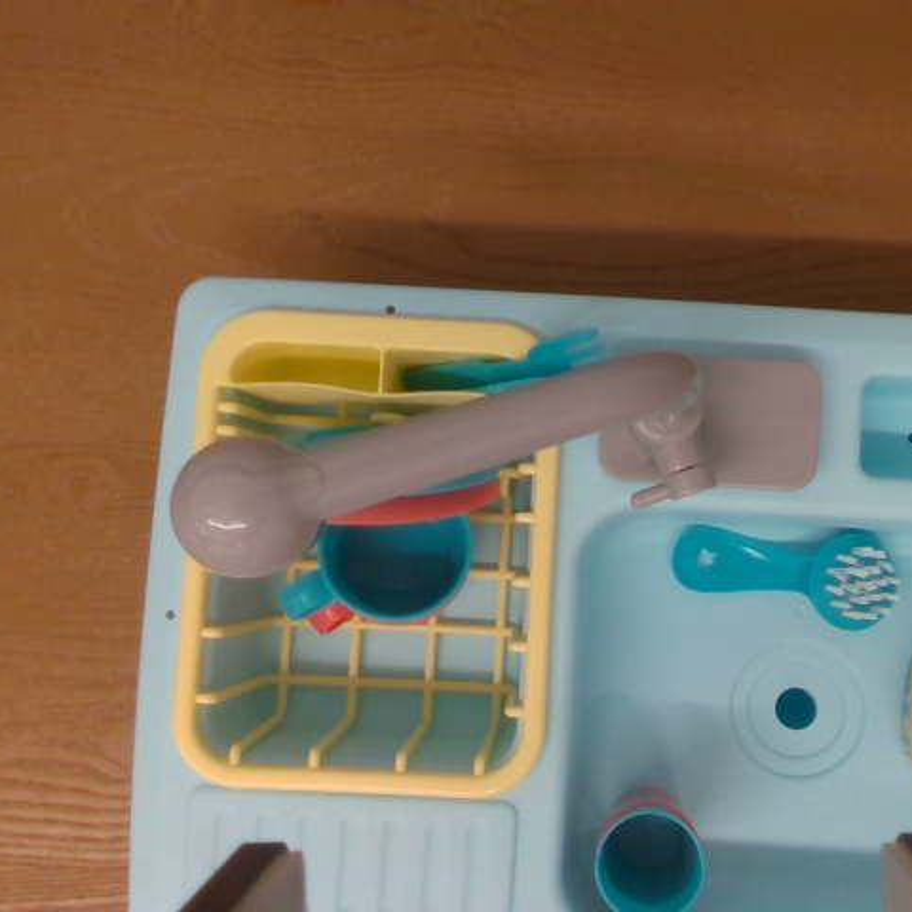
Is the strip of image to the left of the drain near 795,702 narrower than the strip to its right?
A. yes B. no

B. no

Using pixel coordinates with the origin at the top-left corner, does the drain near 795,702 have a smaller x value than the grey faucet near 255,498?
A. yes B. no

B. no

